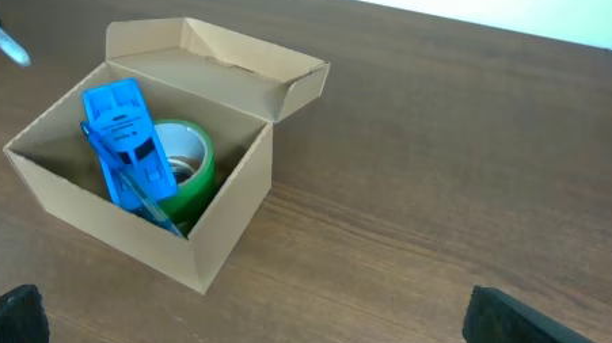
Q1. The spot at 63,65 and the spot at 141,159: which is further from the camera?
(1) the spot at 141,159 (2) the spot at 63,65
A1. 2

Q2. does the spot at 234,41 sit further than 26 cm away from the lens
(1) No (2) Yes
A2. 2

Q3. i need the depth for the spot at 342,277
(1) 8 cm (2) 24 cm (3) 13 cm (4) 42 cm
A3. 4

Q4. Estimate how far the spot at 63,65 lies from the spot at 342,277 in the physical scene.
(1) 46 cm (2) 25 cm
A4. 1

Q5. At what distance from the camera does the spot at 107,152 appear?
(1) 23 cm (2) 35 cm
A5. 2

